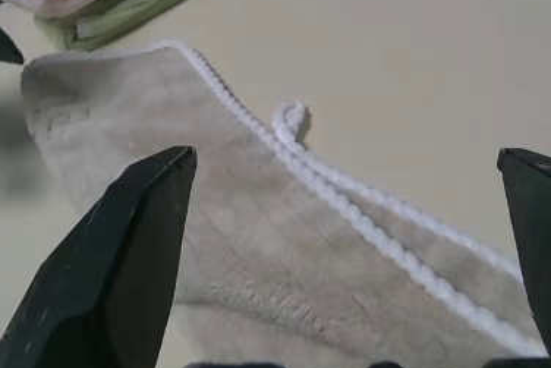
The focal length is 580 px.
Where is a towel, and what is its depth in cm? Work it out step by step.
Position in the image: (263, 235)
Edge pixels: (187, 343), (321, 161)
Size in pixels = sqrt((321 - 187)^2 + (343 - 161)^2) = 226 px
Actual size ≈ 11.7 cm
Distance = focal length * actual size / size in pixels = 580 * 11.7 / 226 = 30.0 cm
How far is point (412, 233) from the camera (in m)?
0.266
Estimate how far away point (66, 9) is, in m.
0.500
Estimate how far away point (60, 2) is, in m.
0.497
